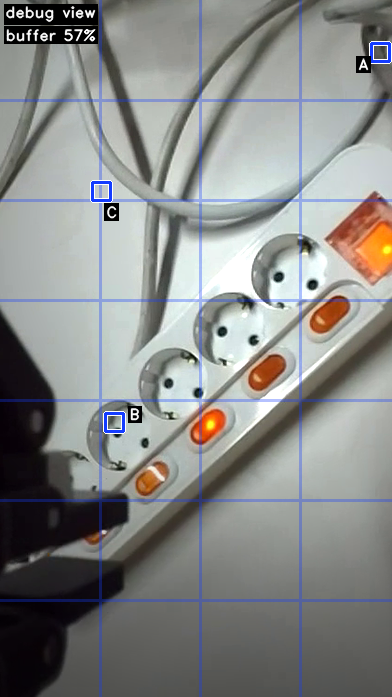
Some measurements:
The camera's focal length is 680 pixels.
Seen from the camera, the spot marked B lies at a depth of 39 centimeters.
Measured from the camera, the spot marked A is 38 centimeters away.
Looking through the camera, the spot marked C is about 45 centimeters away.
